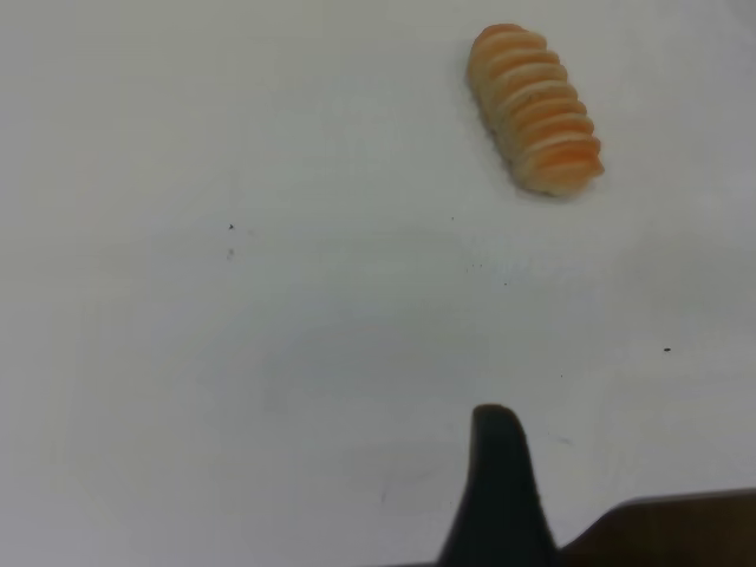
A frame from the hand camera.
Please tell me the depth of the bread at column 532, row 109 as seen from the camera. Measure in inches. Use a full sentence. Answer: From where the picture was taken, the bread at column 532, row 109 is about 19.4 inches away.
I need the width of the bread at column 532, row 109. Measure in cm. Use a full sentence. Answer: To grasp the bread at column 532, row 109, the gripper must open about 6.2 centimetres.
